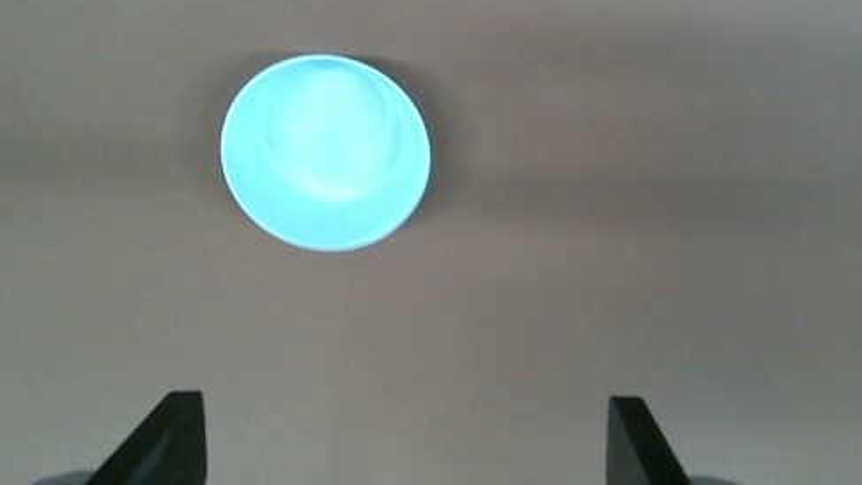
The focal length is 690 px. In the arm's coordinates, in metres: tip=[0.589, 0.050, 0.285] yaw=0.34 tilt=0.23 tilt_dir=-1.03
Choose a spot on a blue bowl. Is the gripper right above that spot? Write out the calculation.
Blue bowl: at (326, 153)
Spot straight below the gripper: (414, 118)
Error right in the picture ≈ -0.057 m
Error up in the picture ≈ -0.030 m
Picture right, in the arm's axes = (cos(yaw), sin(yaw)) = (cos(0.34), sin(0.34)) = (0.943, 0.333)
Picture up, in the arm's axes = (-sin(yaw), cos(yaw)) = (-0.333, 0.943)
Move = error right * picture right + error up * picture up = -0.057 * (0.943, 0.333) + (-0.030) * (-0.333, 0.943) = (-0.044, -0.047) m
Goal = tip + move = (0.589, 0.050) + (-0.044, -0.047) = (0.545, 0.003) m
Length of the move = sqrt((-0.044)^2 + (-0.047)^2) = 0.064 m
Lined up (within 0.02 m)? 0.064 >= 0.02, so no
